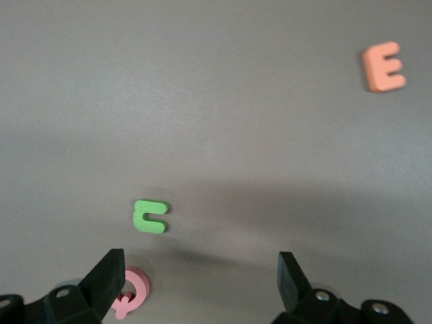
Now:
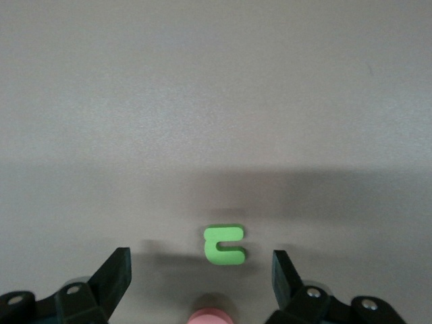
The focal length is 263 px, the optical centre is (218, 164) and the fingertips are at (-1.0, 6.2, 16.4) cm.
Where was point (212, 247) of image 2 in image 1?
[139, 216]
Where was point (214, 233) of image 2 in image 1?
[143, 205]
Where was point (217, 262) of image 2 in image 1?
[141, 229]
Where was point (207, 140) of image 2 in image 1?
[151, 129]
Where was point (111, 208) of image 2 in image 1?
[63, 171]
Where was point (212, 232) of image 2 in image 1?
[141, 204]
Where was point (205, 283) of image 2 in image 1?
[130, 245]
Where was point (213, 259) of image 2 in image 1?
[138, 226]
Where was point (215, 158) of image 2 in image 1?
[156, 144]
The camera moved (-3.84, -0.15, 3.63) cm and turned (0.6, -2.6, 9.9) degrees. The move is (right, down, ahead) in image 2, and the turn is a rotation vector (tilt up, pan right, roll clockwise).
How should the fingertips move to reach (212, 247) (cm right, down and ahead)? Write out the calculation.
In image 1: (139, 216)
Lens distortion: small
Without the rotation = (139, 216) rotated by (-0.6, 2.6, -9.9) degrees = (162, 230)
Parallax in x = 162 - 212 = -50 px
Pixels from centre = 162 - 218 = -56 px
Depth = (focal length × move right - pixels from centre × move ahead) / parallax = (263 × (-3.84) - (-56) × 3.63) / (-50) = (-1009.92 - (-203.28)) / (-50) = -806.64 / (-50) = 16.1 cm
Right of the camera = (x - centre x) × depth / focal length = (212 - 218) × 16.1 / 263 = -0.4 cm
Down from the camera = (y - centre y) × depth / focal length = (247 - 164) × 16.1 / 263 = 5.1 cm
From the fingertips = (right, down, depth) - fingertips = (-0.4, 5.1, 16.1) - (-1.0, 6.2, 16.4) = (0.6, -1.1, -0.3) cm
Between the fingers? maybe
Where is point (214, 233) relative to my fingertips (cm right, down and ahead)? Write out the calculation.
In image 1: (143, 205)
Lens distortion: small
Without the rotation = (143, 205) rotated by (-0.6, 2.6, -9.9) degrees = (164, 218)
Parallax in x = 164 - 214 = -50 px
Pixels from centre = 164 - 218 = -54 px
Depth = (focal length × move right - pixels from centre × move ahead) / parallax = (263 × (-3.84) - (-54) × 3.63) / (-50) = (-1009.92 - (-196.02)) / (-50) = -813.9 / (-50) = 16.3 cm
Right of the camera = (x - centre x) × depth / focal length = (214 - 218) × 16.3 / 263 = -0.2 cm
Down from the camera = (y - centre y) × depth / focal length = (233 - 164) × 16.3 / 263 = 4.3 cm
From the fingertips = (right, down, depth) - fingertips = (-0.2, 4.3, 16.3) - (-1.0, 6.2, 16.4) = (0.8, -1.9, -0.1) cm
Between the fingers? no
